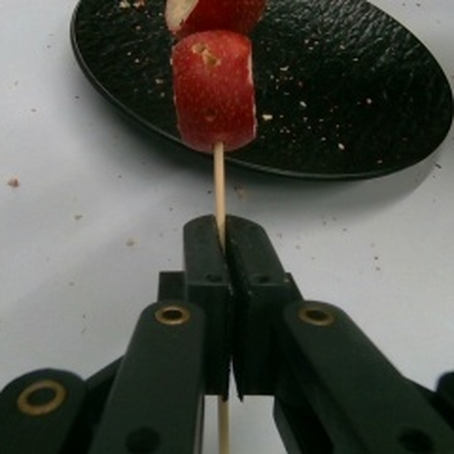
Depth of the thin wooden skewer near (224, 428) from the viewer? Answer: About 8.9cm.
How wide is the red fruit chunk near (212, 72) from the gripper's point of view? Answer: 1.8cm, roughly.
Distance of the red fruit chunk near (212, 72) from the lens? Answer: I'd say 9.4cm.
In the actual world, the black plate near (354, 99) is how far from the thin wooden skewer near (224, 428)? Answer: Roughly 19.7cm in a straight line.
